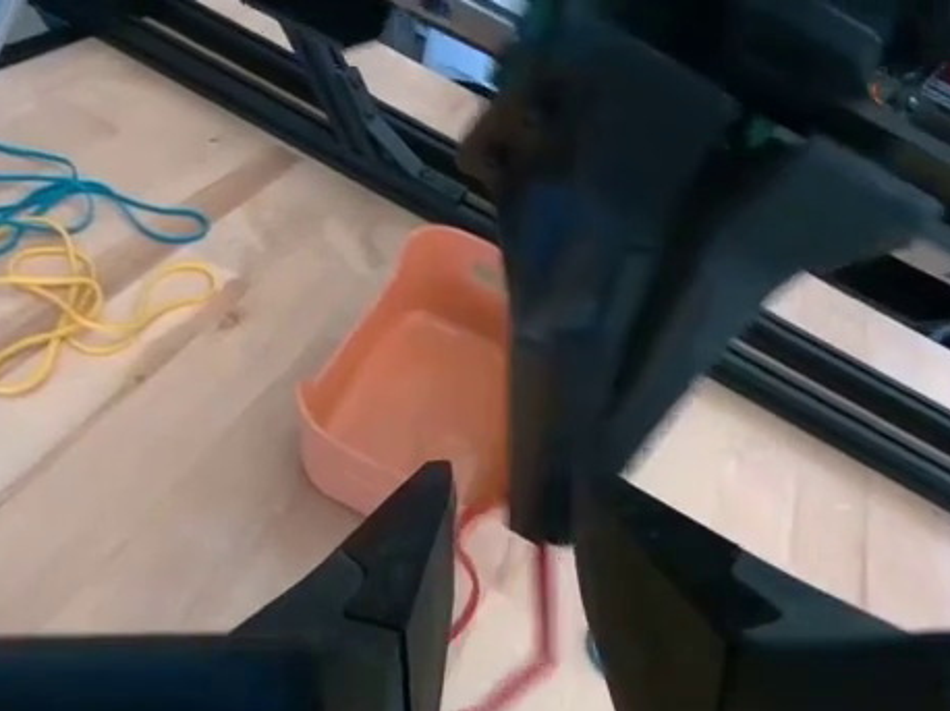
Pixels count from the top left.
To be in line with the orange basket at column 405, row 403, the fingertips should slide 32 millimeters to the left.
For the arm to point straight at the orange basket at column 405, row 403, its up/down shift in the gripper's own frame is 78 millimeters down.
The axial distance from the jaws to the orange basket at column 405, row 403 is 227 millimeters.
